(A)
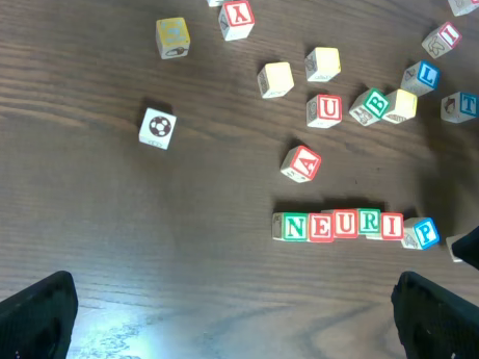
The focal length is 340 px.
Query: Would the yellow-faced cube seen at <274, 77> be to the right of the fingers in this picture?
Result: Yes.
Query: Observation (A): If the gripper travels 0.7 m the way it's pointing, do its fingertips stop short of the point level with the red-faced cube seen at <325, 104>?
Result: No.
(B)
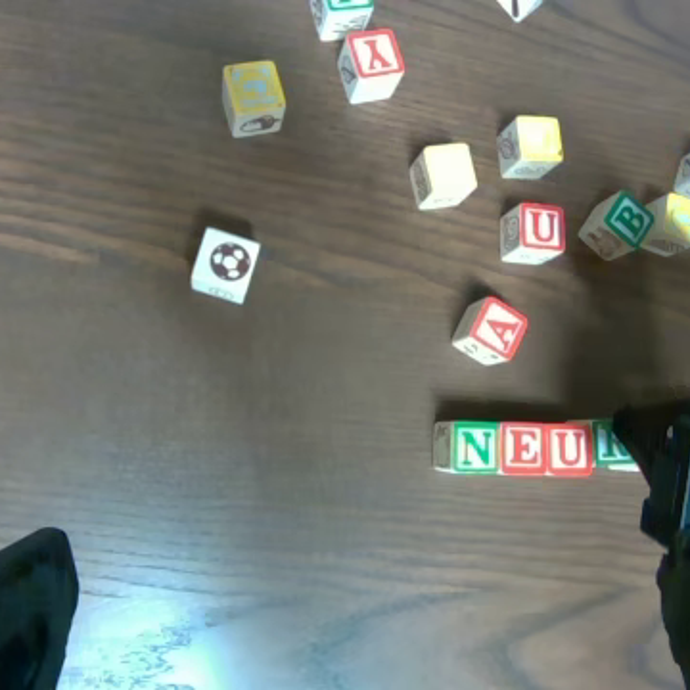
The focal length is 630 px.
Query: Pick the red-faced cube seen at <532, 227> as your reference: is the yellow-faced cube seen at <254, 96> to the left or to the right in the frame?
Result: Left.
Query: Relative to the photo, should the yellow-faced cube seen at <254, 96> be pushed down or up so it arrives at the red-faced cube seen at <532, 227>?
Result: Down.
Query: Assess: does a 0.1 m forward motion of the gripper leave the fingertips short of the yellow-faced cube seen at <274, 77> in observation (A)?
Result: Yes.
